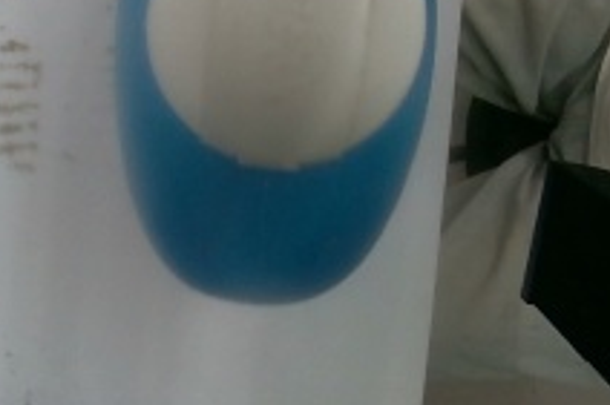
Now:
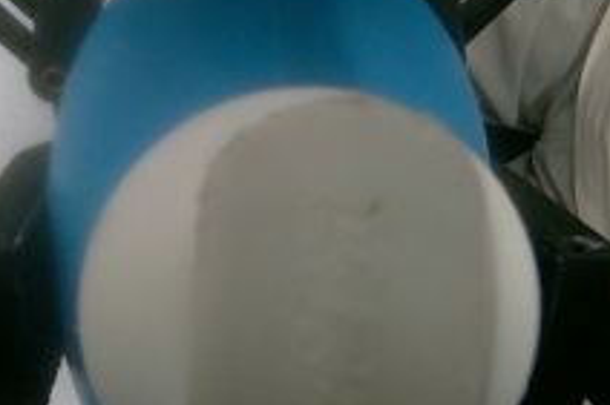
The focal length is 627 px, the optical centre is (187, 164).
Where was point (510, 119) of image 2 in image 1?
[529, 105]
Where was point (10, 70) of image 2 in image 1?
[60, 7]
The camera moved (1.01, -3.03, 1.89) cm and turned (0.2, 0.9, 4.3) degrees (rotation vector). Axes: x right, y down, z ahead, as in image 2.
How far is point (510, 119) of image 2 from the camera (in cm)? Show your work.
Same point in image 1: (529, 105)
Lens distortion: small
With the camera's turn undone = (529, 105) rotated by (-0.2, -0.9, -4.3) degrees = (511, 83)
Parallax in y = 83 − 119 = -36 px
Pixels from centre = 83 − 164 = -81 px
Depth = (focal length × move down − pixels from centre × move ahead) ÷ parallax = (627 × (-3.03) − (-81) × 1.89) ÷ (-36) = (-1899.81 − (-153.09)) ÷ (-36) = -1746.72 ÷ (-36) = 48.5 cm
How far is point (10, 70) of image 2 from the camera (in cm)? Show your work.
Same point in image 1: (60, 7)
Lens distortion: small
With the camera's turn undone = (60, 7) rotated by (-0.2, -0.9, -4.3) degrees = (38, 19)
Parallax in y = 19 − 70 = -51 px
Pixels from centre = 19 − 164 = -145 px
Depth = (focal length × move down − pixels from centre × move ahead) ÷ parallax = (627 × (-3.03) − (-145) × 1.89) ÷ (-51) = (-1899.81 − (-274.05)) ÷ (-51) = -1625.76 ÷ (-51) = 31.9 cm
